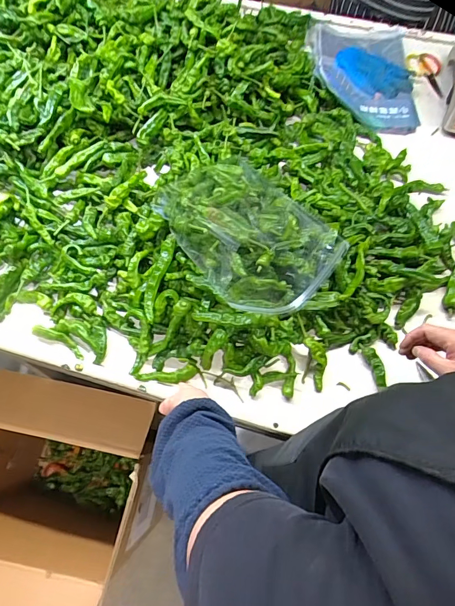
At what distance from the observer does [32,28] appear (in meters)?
1.017

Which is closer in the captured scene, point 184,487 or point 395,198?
point 184,487

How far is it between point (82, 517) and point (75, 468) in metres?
0.195

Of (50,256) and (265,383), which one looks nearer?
(265,383)

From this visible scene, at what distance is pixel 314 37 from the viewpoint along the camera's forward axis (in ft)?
3.740

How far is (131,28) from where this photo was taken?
1020mm

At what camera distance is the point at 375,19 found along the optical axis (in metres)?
1.241

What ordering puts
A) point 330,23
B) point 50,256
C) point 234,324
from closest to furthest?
point 234,324, point 50,256, point 330,23

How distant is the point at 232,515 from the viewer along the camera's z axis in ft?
0.911

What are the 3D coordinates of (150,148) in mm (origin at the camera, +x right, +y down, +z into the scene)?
(-187, -376, 968)

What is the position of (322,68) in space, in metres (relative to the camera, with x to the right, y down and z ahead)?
(0.252, -0.625, 1.061)

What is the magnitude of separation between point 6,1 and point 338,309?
1263mm

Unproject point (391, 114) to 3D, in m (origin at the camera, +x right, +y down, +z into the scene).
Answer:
(0.426, -0.489, 1.035)

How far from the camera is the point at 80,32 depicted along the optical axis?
1051mm

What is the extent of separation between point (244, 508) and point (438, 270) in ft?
2.379

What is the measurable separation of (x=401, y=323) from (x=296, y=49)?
2.808ft

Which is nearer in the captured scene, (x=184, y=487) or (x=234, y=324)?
(x=184, y=487)

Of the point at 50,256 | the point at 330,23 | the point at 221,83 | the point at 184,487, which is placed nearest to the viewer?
the point at 184,487

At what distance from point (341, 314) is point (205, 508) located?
530 mm

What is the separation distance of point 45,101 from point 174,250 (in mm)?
518

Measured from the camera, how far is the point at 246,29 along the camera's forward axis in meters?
0.997

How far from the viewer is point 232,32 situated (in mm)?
964

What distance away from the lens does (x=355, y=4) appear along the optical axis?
1.188 meters
